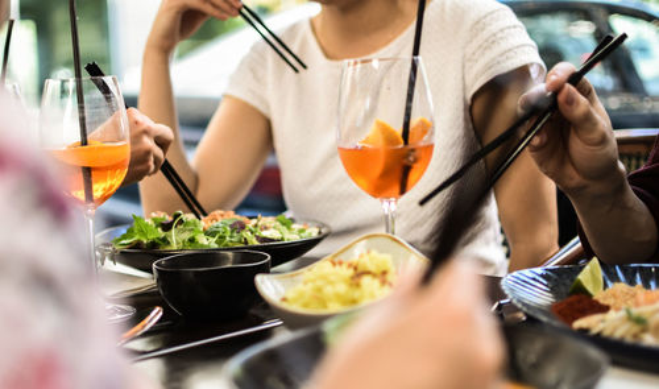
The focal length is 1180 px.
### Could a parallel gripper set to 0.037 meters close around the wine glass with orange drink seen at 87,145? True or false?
false

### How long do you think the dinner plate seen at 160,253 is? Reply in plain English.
The overall length of the dinner plate seen at 160,253 works out to 0.249 meters.

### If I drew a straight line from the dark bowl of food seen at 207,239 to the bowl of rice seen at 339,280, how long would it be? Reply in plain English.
The distance from the dark bowl of food seen at 207,239 to the bowl of rice seen at 339,280 is 0.388 meters.

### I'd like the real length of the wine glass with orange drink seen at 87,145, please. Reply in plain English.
Physically, the wine glass with orange drink seen at 87,145 is about 0.233 meters in length.

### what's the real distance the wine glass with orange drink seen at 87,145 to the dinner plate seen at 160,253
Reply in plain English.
The straight-line distance between the wine glass with orange drink seen at 87,145 and the dinner plate seen at 160,253 is 0.162 meters.

